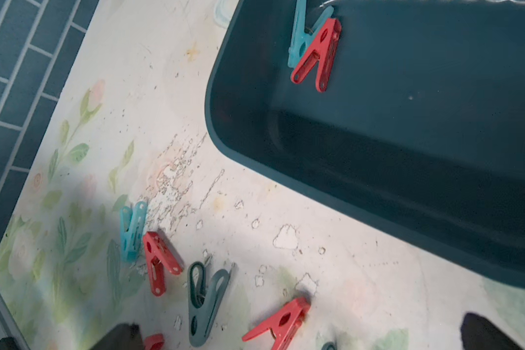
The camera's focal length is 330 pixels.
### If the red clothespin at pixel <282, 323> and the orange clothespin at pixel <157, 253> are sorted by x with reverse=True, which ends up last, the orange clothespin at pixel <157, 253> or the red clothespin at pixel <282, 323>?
the orange clothespin

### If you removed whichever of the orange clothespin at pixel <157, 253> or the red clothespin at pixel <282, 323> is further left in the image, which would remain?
the red clothespin

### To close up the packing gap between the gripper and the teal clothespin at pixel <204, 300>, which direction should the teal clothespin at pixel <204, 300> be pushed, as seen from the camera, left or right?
right

